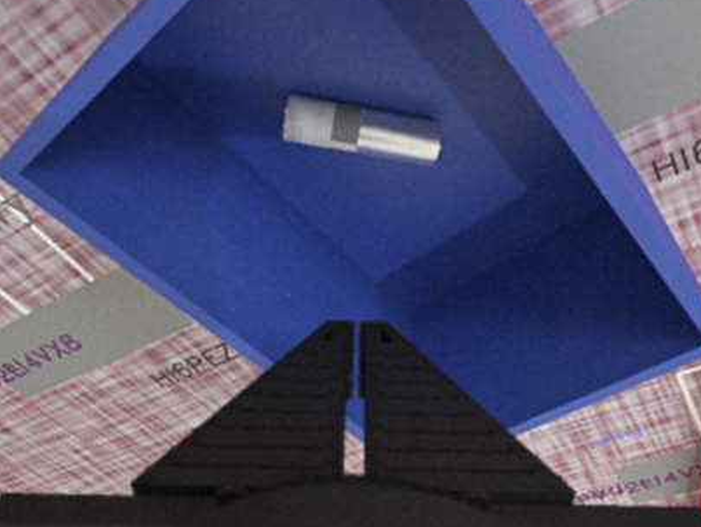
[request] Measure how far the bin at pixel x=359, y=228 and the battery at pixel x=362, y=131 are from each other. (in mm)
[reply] 50
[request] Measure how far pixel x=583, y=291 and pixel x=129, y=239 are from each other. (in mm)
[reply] 143
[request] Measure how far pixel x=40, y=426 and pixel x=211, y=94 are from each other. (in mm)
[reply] 223
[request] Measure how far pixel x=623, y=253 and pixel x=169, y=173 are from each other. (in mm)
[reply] 146
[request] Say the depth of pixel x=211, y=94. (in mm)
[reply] 216
